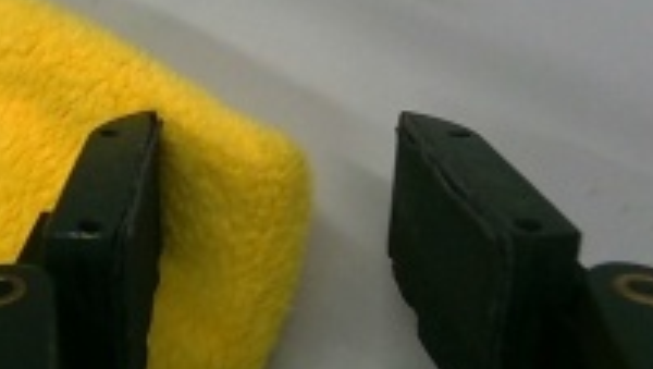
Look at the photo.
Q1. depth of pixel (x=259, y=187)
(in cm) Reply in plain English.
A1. About 9 cm from the camera.

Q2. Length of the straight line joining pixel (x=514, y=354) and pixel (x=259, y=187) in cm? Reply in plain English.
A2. Looks like 4 cm.

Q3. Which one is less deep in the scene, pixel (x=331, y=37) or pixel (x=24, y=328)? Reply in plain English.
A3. Pixel (x=24, y=328).

